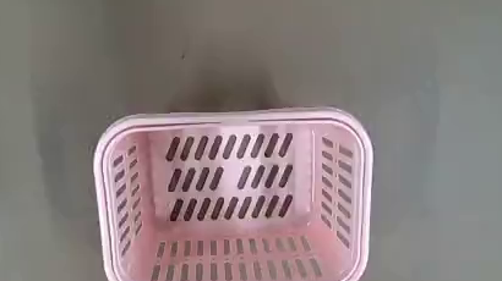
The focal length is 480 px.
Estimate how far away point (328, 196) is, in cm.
58.0
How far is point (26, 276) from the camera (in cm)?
65.4
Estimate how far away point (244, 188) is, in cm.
62.7
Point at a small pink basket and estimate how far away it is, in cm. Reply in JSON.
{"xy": [228, 207], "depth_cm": 63.3}
